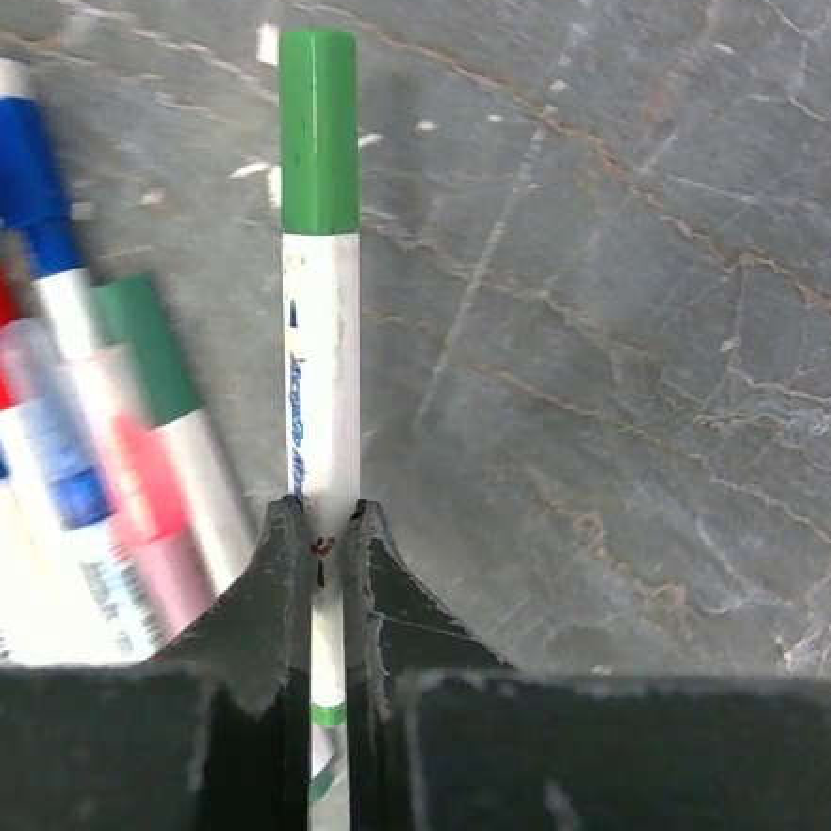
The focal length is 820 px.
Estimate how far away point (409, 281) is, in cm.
16.1
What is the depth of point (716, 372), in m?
0.16
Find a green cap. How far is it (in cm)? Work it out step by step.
Pixel: (315, 48)
Edge pixels: (317, 30), (320, 234)
Apparent size = √((320 - 317)² + (234 - 30)²) = 204 px
True size ≈ 2.9 cm
Distance from the camera = focal length × true size / apparent size = 820 × 2.9 / 204 = 11.7 cm
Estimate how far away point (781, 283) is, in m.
0.15
